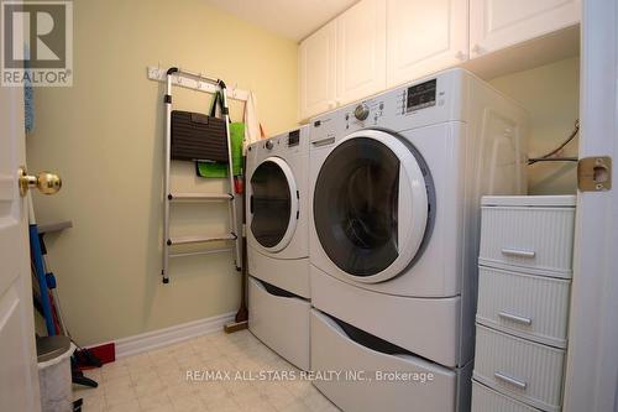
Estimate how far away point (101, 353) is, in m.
1.621
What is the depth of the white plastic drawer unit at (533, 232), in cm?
79.3
